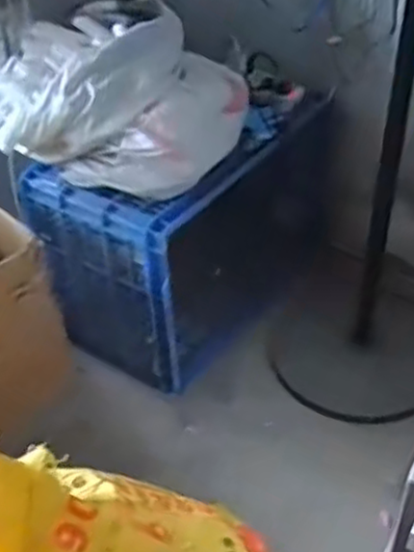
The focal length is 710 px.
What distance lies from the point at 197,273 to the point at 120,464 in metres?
0.538

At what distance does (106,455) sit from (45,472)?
52.3 centimetres

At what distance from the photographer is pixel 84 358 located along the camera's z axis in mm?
1730

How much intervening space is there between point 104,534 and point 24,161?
33.54 inches

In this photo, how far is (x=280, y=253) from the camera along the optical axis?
169.7 centimetres

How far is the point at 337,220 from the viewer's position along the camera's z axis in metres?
1.590

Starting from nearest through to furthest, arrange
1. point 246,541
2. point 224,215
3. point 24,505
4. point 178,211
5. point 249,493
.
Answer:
point 24,505 → point 246,541 → point 178,211 → point 249,493 → point 224,215

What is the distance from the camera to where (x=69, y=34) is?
4.921 ft

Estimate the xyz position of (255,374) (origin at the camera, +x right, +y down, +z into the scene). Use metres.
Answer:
(0.115, 0.232, 1.670)

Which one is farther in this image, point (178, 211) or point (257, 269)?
point (257, 269)

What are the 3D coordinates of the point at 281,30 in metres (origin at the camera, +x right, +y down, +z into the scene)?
(0.181, -0.590, 1.801)

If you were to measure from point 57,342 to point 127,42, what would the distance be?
634mm

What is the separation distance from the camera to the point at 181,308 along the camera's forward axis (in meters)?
1.781

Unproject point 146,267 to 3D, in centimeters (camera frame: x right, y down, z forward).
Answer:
(-12.0, -1.6, 143.2)

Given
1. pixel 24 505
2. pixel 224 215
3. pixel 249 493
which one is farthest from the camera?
pixel 224 215

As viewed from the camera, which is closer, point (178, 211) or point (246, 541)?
point (246, 541)

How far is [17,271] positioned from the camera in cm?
139.1

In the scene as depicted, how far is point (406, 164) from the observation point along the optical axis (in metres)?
1.815

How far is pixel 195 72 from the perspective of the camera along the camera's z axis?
148.7cm

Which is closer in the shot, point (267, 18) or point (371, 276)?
point (371, 276)

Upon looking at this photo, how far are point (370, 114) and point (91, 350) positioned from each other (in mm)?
827

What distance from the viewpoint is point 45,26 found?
1487mm

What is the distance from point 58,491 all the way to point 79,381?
824 mm
